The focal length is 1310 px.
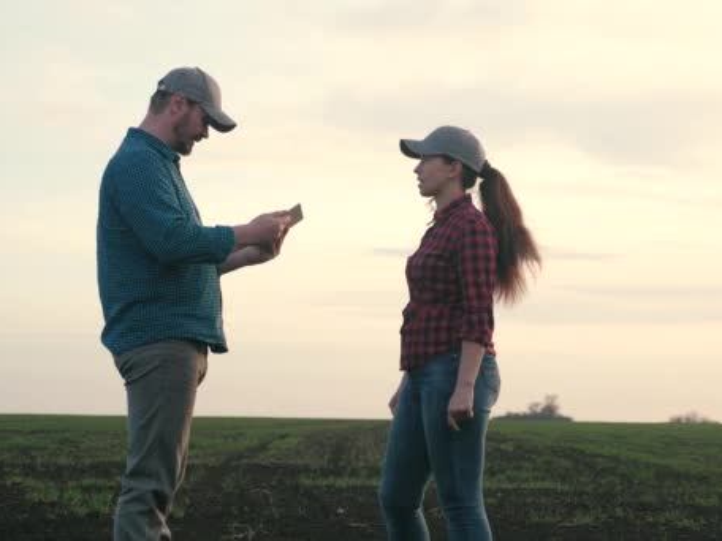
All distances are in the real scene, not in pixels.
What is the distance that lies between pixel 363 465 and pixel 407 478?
40.6ft

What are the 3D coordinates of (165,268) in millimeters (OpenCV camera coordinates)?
(-733, -9, 4921)

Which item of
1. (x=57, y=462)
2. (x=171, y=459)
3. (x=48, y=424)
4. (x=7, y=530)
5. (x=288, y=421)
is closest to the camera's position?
(x=171, y=459)

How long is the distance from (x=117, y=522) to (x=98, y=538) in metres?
4.54

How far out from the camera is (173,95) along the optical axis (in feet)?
16.4

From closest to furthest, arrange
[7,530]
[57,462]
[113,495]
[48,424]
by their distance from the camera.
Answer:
[7,530]
[113,495]
[57,462]
[48,424]

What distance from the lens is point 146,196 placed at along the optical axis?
4867mm

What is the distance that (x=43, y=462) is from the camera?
17730 mm

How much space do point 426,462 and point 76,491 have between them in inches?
318

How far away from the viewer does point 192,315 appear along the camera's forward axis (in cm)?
490

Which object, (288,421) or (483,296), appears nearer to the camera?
(483,296)

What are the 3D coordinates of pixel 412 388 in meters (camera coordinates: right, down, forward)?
(0.20, 0.46, 5.17)

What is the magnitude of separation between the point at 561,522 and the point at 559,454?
1223cm

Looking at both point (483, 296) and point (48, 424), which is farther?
point (48, 424)

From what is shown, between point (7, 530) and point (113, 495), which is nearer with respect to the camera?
point (7, 530)

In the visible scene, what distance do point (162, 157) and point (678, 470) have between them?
1526cm

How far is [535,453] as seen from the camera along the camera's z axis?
74.9 ft

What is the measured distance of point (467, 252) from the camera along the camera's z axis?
16.3ft

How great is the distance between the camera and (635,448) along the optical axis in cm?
2732

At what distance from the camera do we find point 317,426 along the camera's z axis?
42.7 m

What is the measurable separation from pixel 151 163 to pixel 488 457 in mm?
15898

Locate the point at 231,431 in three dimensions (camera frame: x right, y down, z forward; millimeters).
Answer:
(-3435, 4279, 34941)

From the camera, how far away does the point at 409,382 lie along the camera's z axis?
205 inches
